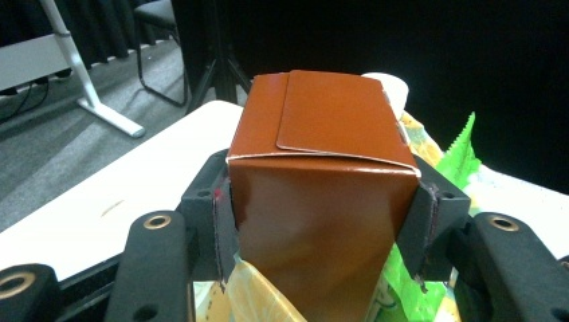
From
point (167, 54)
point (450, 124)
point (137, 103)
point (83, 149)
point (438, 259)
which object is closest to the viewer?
point (438, 259)

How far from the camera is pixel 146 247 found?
0.06 metres

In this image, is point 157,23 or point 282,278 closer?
point 282,278

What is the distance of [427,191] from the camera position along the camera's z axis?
7.8cm

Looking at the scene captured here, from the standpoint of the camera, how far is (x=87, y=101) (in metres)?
1.50

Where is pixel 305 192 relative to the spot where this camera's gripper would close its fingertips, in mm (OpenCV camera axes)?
(-4, 7, -27)

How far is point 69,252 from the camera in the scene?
0.26 meters

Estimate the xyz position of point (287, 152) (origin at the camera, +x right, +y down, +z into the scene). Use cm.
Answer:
(0.1, -0.3, 8.3)

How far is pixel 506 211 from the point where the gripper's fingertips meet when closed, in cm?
31.5

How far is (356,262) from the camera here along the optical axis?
0.319ft

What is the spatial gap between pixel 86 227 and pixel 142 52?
2.18 metres

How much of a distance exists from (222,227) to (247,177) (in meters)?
0.01

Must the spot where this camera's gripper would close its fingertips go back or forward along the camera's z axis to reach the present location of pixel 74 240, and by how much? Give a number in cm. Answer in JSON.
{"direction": "forward", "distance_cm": 15.9}

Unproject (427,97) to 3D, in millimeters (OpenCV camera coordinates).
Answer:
(510, -231, 1037)

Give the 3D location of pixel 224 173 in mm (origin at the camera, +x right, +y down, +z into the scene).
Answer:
(-18, 4, 89)

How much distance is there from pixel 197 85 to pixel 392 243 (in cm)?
140.4

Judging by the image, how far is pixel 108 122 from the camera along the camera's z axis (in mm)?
1453

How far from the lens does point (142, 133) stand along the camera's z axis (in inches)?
54.33

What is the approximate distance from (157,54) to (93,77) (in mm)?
471

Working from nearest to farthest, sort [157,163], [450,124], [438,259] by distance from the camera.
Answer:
[438,259]
[157,163]
[450,124]

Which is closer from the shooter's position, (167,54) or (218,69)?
(218,69)

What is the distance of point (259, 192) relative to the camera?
0.09m

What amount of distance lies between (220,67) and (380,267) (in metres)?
1.38

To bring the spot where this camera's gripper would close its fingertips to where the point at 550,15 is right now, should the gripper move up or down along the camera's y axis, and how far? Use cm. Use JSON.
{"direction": "up", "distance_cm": 38.5}

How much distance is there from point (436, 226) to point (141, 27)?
8.104 ft

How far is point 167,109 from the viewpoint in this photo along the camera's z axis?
156.2cm

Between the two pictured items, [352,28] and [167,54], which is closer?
[352,28]
